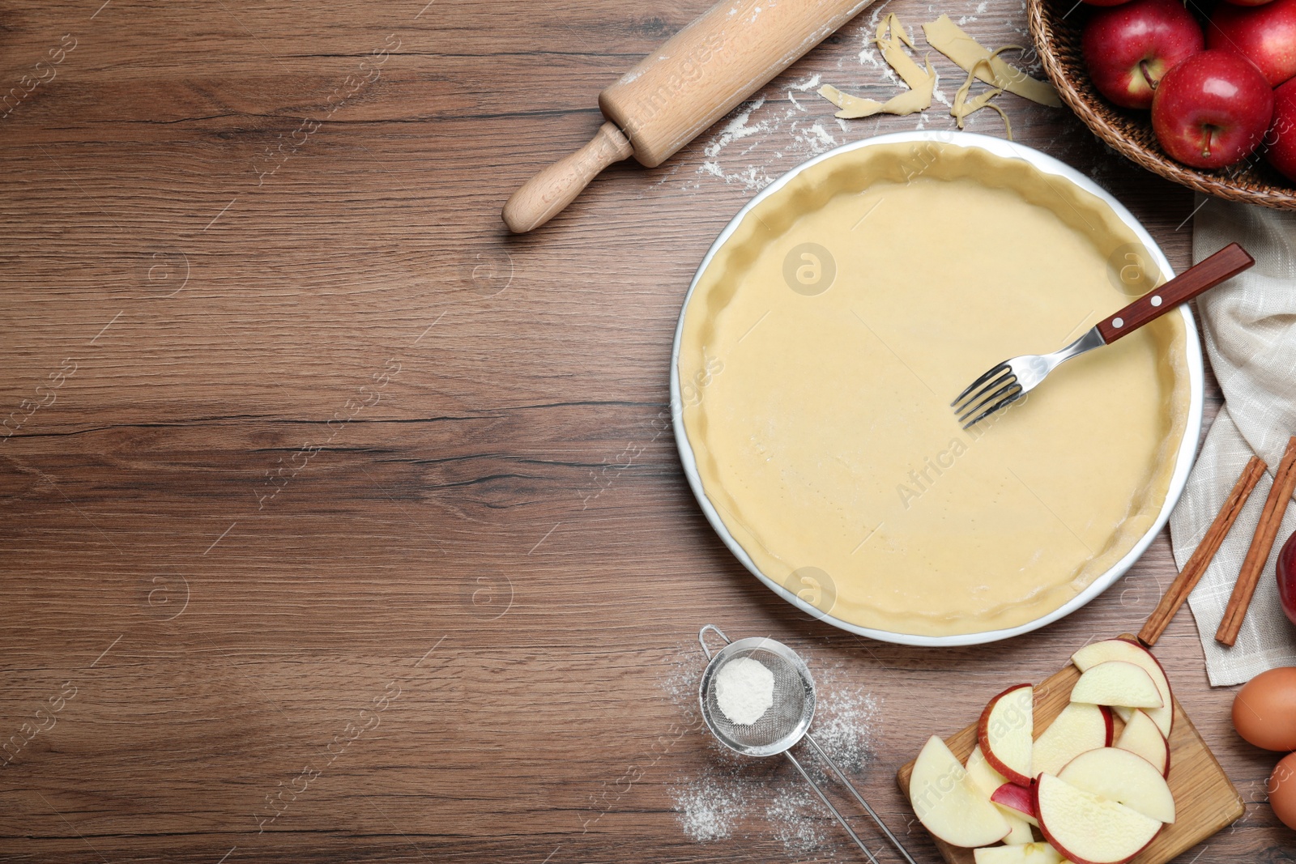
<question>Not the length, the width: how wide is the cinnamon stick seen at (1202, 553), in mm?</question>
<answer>11 mm.</answer>
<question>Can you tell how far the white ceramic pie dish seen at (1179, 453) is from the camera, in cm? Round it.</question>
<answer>54 cm.</answer>
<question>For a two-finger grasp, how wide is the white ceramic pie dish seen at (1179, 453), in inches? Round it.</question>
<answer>11 in.</answer>
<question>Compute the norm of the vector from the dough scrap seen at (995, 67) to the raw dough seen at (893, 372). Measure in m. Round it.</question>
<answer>0.19 m.</answer>
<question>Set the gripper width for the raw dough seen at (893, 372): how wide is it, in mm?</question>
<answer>281 mm.</answer>
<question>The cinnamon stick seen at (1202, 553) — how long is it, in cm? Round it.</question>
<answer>12 cm.</answer>
